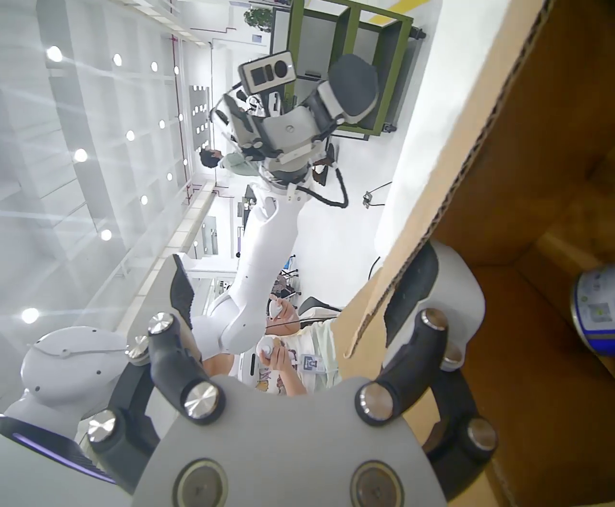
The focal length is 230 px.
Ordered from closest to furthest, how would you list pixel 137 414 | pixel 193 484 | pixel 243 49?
pixel 193 484 → pixel 137 414 → pixel 243 49

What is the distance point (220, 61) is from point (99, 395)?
713.2 centimetres

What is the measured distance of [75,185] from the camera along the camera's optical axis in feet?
12.344

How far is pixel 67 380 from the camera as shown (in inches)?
11.06

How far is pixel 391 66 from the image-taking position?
51.45 inches

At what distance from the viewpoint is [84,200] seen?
394.8cm

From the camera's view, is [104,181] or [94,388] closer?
[94,388]

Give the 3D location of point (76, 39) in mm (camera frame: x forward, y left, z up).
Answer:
(3291, 3646, 3403)

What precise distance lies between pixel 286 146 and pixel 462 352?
23.2 centimetres

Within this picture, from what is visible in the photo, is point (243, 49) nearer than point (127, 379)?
No

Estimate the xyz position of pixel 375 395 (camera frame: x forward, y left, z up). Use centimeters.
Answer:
(5.6, -1.9, -3.8)

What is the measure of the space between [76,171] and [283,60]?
17.237 feet

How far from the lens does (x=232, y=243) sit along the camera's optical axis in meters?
6.032

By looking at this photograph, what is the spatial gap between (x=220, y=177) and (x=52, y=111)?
3.373m

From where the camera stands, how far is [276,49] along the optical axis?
1.438m

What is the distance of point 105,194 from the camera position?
4332 millimetres

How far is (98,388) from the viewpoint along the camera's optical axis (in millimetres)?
305
